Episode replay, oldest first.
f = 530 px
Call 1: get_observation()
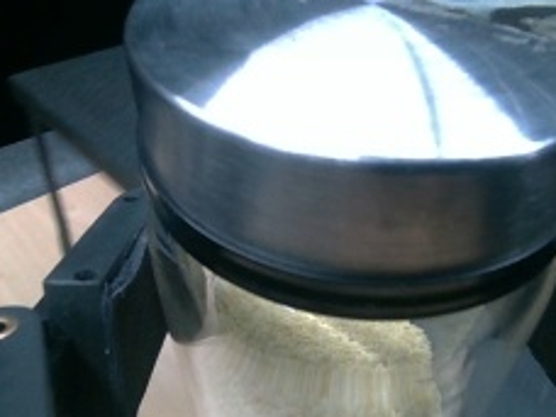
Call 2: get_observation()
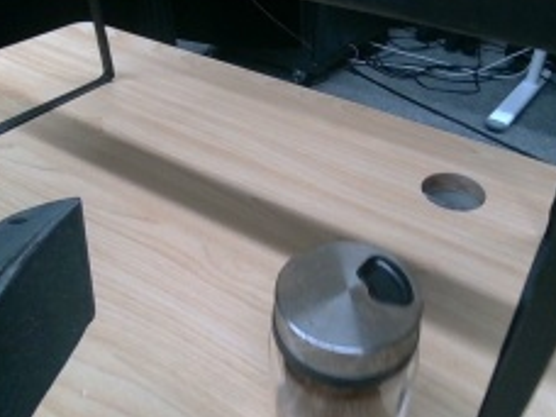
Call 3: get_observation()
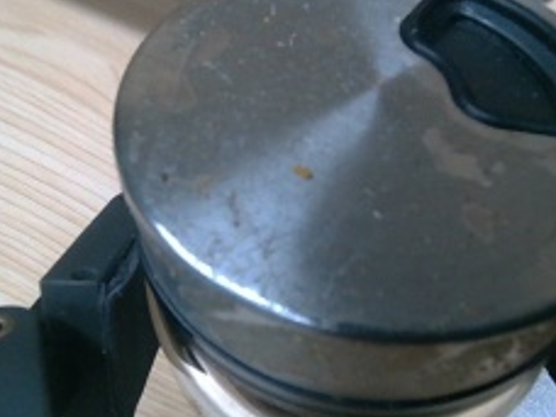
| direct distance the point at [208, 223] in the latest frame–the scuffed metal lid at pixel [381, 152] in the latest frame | 22 millimetres |
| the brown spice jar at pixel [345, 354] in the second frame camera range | 191 millimetres |
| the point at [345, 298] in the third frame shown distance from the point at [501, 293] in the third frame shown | 16 millimetres |
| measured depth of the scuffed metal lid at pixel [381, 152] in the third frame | 62 millimetres |
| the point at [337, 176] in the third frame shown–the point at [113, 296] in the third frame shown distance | 35 millimetres |
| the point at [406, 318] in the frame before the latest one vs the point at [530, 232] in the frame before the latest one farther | the point at [530, 232] in the frame before the latest one |
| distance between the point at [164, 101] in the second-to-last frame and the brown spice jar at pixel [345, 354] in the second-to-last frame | 425 millimetres |
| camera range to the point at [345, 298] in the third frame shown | 54 millimetres |
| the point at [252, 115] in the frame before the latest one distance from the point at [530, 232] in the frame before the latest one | 279 millimetres |
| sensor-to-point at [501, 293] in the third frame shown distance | 54 millimetres |
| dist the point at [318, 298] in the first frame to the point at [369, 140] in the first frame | 18 millimetres |
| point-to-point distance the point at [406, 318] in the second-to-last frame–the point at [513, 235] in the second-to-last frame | 229 millimetres |
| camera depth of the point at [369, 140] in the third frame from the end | 46 millimetres |
